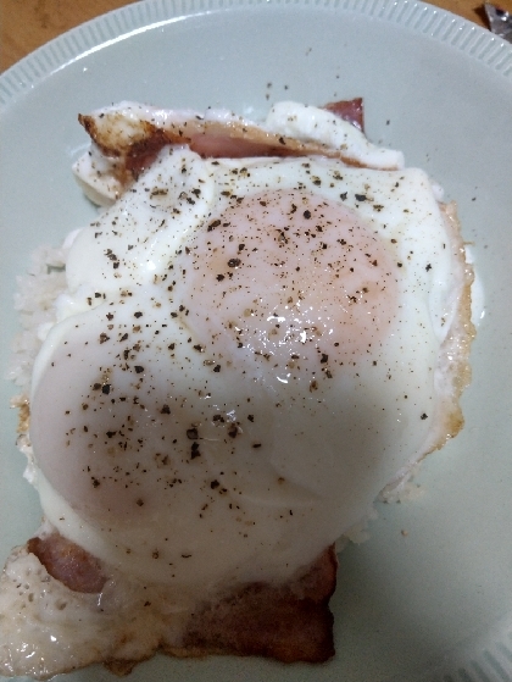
**How much is the width of the fried egg seen at (246, 359)? Reply in plain English.**
Maybe 11.1 centimetres.

**The runny yolk bulge seen at (285, 286) width? Reply in plain English.**
Approximately 4.8 centimetres.

**What's the z-distance of the fried egg seen at (246, 359) from the camera? Reply in plain English.**
Estimated at 15.4 centimetres.

